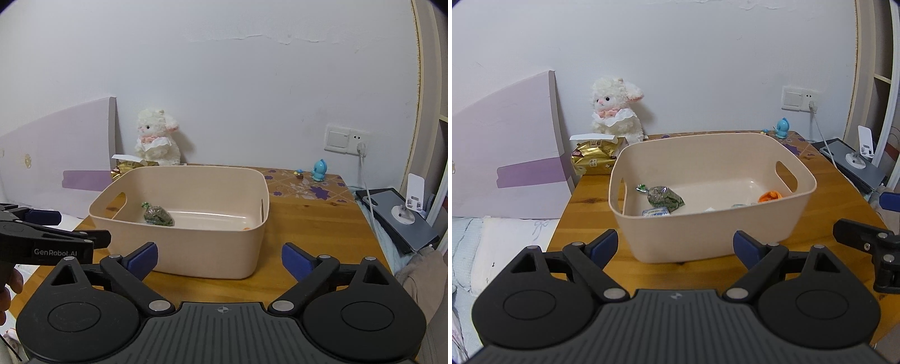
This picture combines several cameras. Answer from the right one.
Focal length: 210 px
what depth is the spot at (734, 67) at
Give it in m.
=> approx. 0.590 metres
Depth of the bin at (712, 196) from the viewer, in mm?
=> approx. 427 millimetres
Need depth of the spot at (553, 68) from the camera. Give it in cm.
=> approx. 53.4 centimetres
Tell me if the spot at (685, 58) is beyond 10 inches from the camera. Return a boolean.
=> true
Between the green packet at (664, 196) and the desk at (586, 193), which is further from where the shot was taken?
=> the desk
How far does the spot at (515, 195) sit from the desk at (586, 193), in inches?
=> approx. 19.7 inches
